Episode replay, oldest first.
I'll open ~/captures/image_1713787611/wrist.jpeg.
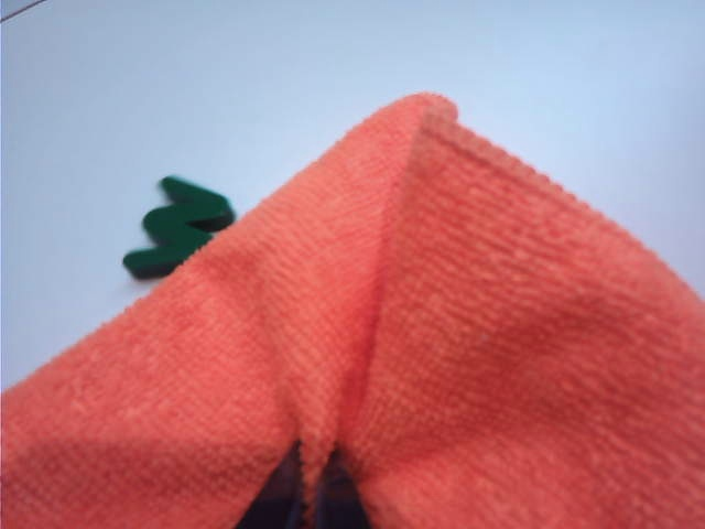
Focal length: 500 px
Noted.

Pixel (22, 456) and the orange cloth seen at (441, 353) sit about 86 mm from each other.
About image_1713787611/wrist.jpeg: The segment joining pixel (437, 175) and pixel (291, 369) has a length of 51 mm.
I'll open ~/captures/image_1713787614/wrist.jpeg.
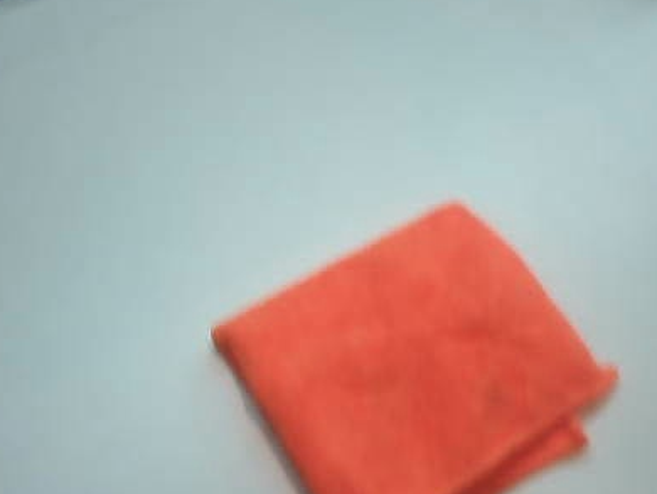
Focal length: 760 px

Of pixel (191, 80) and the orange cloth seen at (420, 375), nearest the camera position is the orange cloth seen at (420, 375).
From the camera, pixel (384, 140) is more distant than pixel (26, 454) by 114 mm.
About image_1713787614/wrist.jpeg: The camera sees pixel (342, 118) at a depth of 506 mm.
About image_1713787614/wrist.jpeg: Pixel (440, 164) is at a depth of 478 mm.
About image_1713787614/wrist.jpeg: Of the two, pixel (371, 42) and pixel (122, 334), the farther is pixel (371, 42).
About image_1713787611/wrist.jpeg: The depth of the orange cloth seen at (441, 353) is 103 mm.
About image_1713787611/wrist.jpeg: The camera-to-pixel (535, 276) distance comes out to 93 mm.
